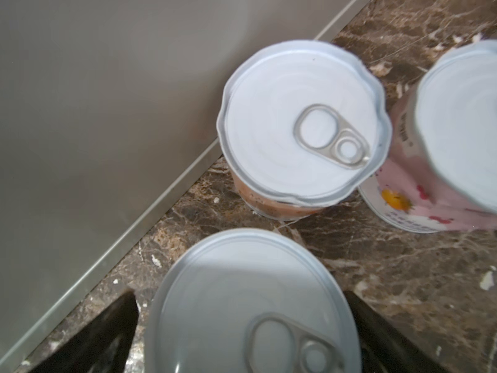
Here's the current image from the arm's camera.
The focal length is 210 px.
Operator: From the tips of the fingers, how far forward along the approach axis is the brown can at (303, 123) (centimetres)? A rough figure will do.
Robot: About 3 centimeters
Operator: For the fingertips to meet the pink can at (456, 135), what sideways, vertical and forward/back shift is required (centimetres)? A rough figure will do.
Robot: 9 centimeters right, 7 centimeters up, 2 centimeters forward
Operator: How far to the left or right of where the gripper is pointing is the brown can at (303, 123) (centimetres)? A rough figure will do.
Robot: 3 centimeters right
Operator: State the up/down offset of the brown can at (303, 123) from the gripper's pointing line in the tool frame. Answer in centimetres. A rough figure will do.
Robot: 7 centimeters up
